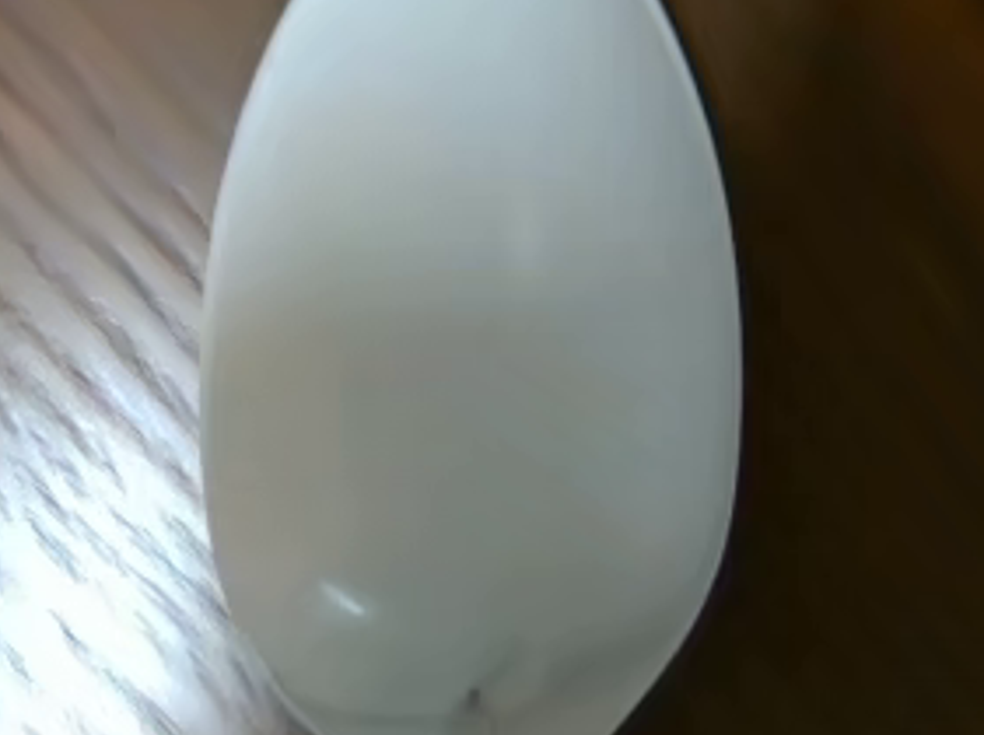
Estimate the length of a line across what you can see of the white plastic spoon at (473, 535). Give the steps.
Actual size ~ 3.8 cm
Endpoints: (211, 535), (723, 535)
Size in the image = 723 - 211 = 512 px
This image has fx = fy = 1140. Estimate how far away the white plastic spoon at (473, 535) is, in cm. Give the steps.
Depth = focal length * actual size / size in the image = 1140 * 3.8 / 512 = 8.5 cm
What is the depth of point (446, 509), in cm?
8.3
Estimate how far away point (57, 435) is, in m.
0.08
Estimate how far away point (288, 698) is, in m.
0.09
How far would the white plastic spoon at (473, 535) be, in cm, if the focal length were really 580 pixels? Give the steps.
Depth = focal length * actual size / size in the image = 580 * 3.8 / 512 = 4.3 cm
